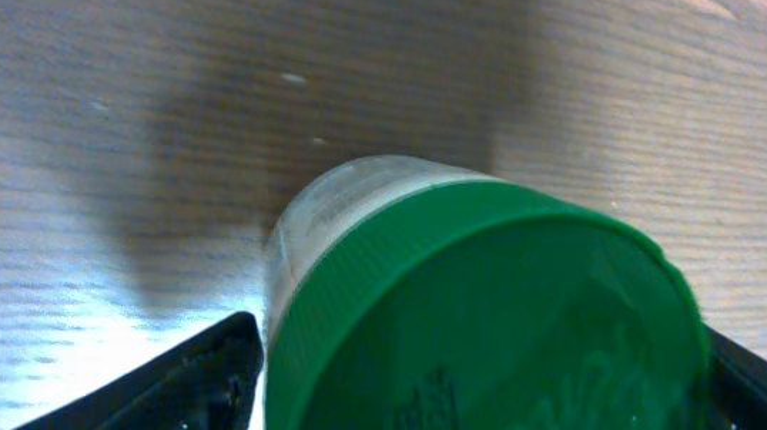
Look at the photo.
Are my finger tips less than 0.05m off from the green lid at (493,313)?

Yes.

